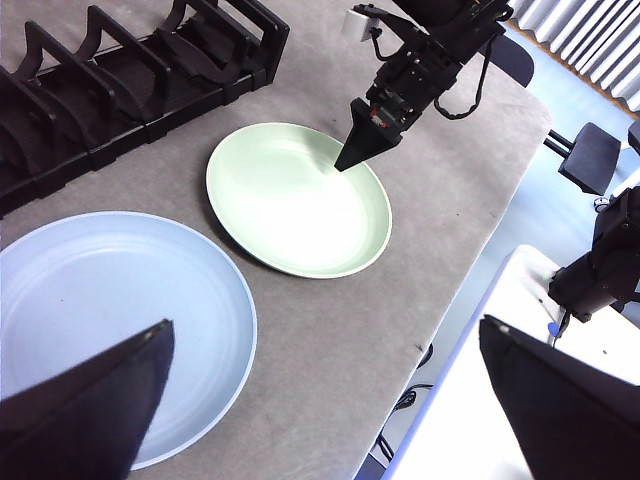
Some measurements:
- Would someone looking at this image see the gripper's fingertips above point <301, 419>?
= yes
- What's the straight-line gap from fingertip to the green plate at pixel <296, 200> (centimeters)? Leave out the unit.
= 36.3
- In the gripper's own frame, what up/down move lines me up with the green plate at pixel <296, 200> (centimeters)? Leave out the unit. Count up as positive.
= -5.8
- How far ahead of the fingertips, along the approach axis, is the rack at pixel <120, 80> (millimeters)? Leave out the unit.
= 389
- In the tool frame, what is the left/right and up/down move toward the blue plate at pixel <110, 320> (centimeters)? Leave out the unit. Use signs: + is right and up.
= -16.7, -10.9
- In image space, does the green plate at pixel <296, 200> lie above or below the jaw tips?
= above
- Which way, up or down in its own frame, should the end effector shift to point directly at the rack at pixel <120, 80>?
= up
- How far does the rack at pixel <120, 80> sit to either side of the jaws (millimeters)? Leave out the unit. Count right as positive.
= -216
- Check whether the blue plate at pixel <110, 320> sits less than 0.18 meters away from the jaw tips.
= no
